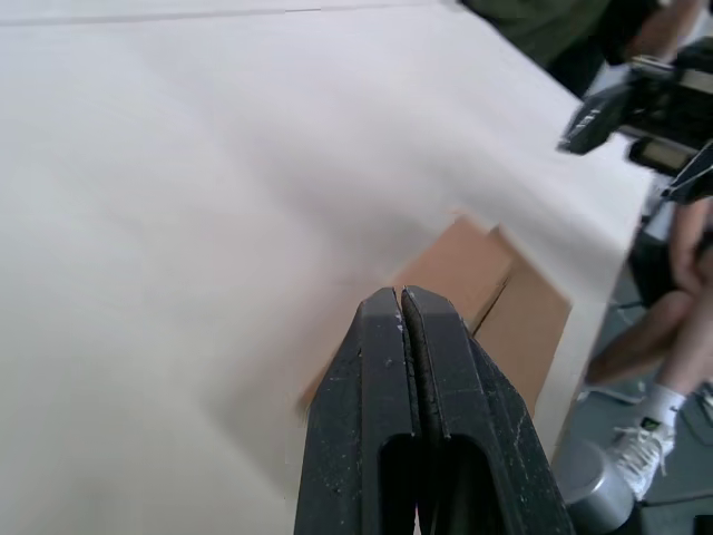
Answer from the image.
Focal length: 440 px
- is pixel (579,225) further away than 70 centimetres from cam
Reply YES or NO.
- NO
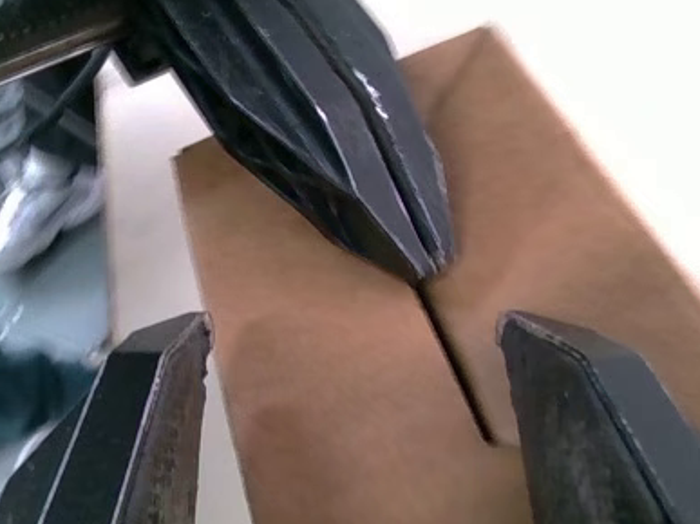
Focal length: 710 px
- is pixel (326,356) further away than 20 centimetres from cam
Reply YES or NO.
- NO
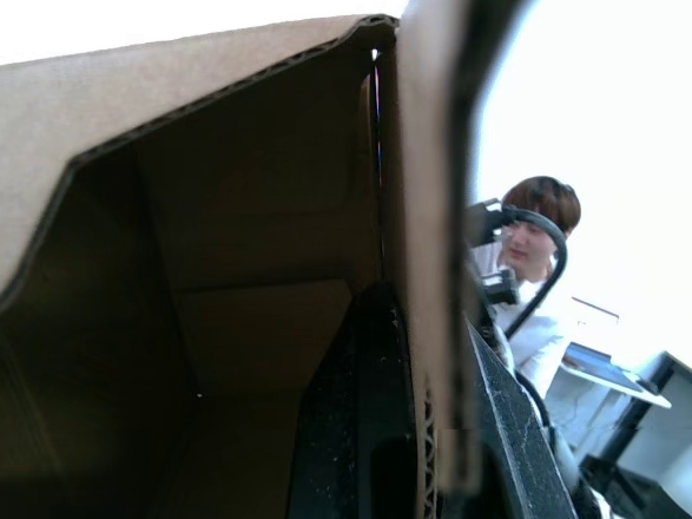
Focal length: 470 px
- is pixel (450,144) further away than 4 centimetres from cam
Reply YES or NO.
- YES
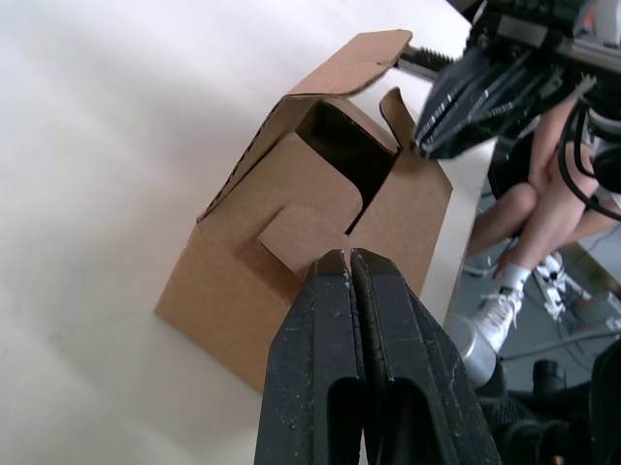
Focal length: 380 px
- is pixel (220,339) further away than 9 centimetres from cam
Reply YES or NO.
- YES
